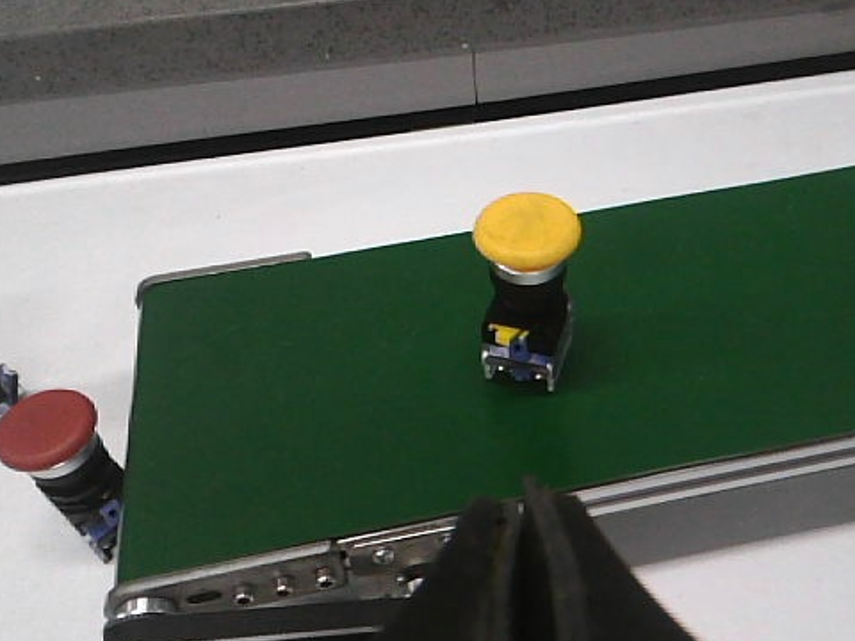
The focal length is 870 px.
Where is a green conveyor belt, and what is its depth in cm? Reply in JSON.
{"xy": [314, 401], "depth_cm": 35.3}
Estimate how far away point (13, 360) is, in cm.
46.4
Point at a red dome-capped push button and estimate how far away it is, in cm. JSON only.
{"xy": [45, 430], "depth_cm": 34.2}
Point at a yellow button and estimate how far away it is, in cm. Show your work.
Pixel: (528, 232)
Endpoints: (474, 232), (581, 232)
Apparent size = 581 - 474 = 107 px
Actual size: about 3.6 cm
Depth = focal length * actual size / apparent size = 870 * 3.6 / 107 = 29.3 cm
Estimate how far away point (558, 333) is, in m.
0.331
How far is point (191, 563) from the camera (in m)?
0.307
